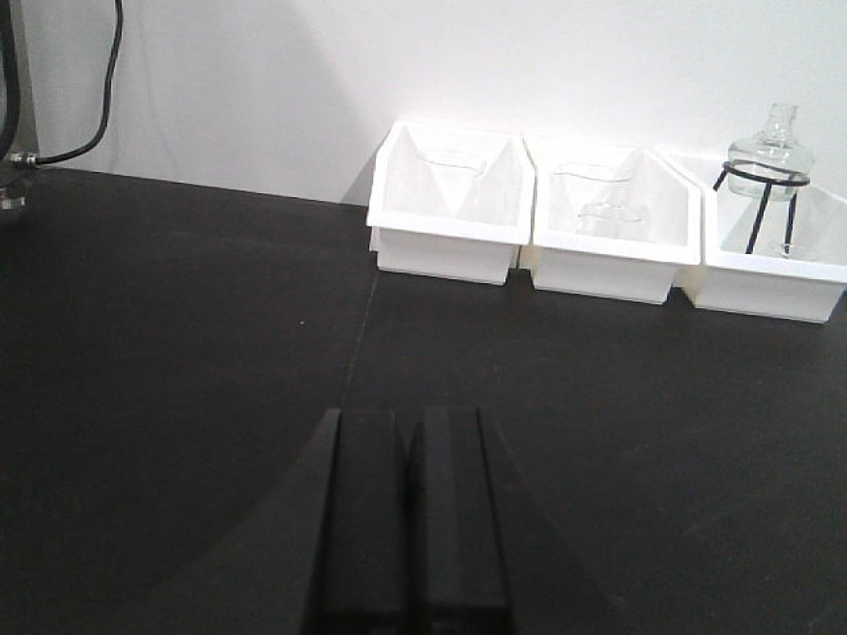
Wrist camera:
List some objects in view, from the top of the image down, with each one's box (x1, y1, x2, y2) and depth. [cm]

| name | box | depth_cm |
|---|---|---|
| clear glass bottle | [728, 103, 814, 200] | 64.1 |
| white plastic bin | [367, 122, 533, 284] | 80.2 |
| white plastic bin | [521, 138, 700, 304] | 61.4 |
| white plastic bin | [664, 153, 847, 323] | 62.7 |
| black metal tripod stand | [713, 160, 810, 255] | 63.5 |

